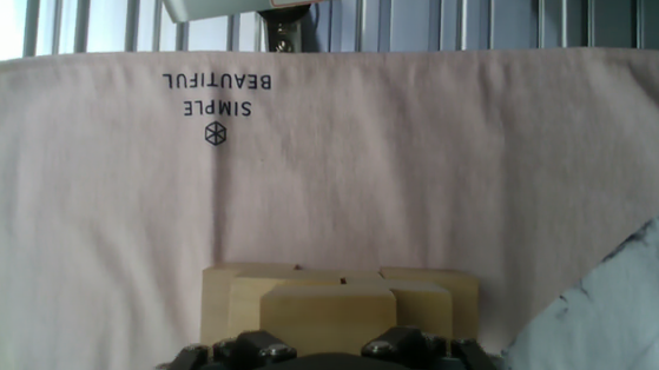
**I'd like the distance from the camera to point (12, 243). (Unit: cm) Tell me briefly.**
The camera sees point (12, 243) at a depth of 41.3 centimetres.

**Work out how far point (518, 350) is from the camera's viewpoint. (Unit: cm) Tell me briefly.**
Point (518, 350) sits 40.1 centimetres from the camera.

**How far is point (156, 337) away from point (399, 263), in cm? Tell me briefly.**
distance from point (156, 337) to point (399, 263) is roughly 19.2 centimetres

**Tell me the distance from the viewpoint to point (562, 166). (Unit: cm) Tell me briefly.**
The photo places point (562, 166) at a depth of 41.1 centimetres.

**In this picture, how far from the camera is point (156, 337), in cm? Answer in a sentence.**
From where the picture was taken, point (156, 337) is about 40.6 centimetres away.

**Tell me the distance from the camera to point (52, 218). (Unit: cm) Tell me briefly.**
Along the camera's viewing axis, point (52, 218) is 41.4 centimetres out.

